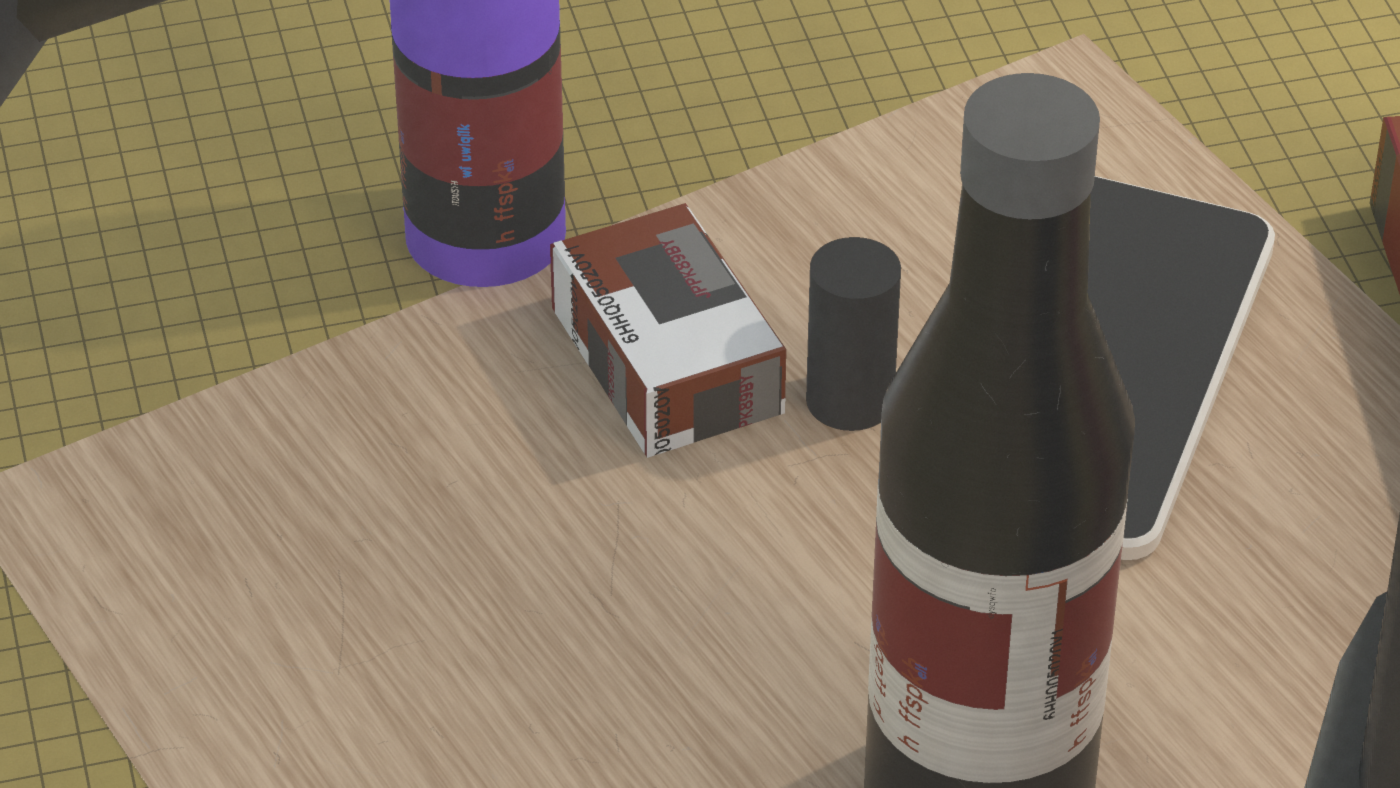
the box at (668, 329) camera depth (cm) ... 112.0
estimated depth of the bottle at (1003, 476) (cm) ... 91.2
the cylinder at (852, 331) depth (from camera) (cm) ... 110.2
true distance the cylinder at (852, 331) to the bottle at (1003, 476) (cm) ... 19.5
camera depth of the surface at (835, 474) (cm) ... 111.7
estimated depth of the surface at (1200, 95) (cm) ... 123.7
estimated depth of the surface at (1209, 479) (cm) ... 111.6
